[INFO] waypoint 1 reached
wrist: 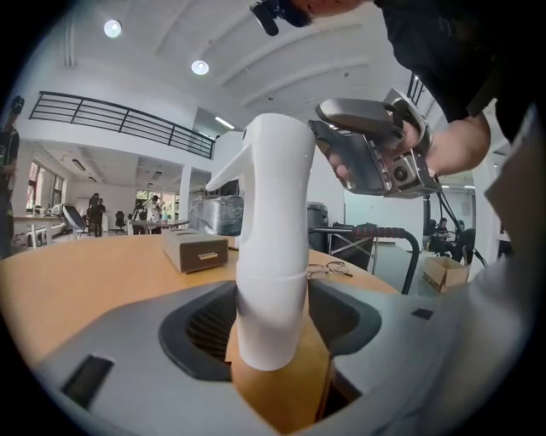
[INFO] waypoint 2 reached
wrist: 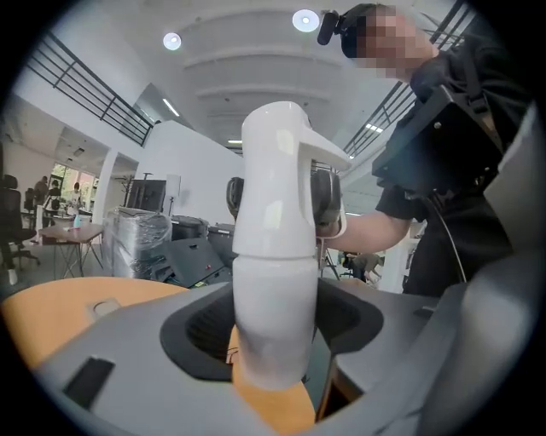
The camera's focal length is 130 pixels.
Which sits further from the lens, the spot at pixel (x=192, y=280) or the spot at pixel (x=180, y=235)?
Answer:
The spot at pixel (x=180, y=235).
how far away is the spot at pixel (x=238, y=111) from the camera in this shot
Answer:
I'd say 5.31 m.
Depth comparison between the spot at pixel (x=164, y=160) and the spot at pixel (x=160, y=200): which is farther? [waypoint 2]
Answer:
the spot at pixel (x=164, y=160)
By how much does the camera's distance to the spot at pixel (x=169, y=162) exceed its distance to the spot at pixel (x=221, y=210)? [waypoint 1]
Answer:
Roughly 2.04 m.
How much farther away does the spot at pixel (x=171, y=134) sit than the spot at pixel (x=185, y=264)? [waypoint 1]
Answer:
The spot at pixel (x=171, y=134) is farther by 3.04 m.
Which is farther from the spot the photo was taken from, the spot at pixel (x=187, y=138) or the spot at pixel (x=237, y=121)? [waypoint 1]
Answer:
It would be the spot at pixel (x=237, y=121).
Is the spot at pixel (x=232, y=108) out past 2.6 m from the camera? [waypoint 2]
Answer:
yep
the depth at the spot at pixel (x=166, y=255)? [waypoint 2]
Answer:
The spot at pixel (x=166, y=255) sits about 0.77 m away.
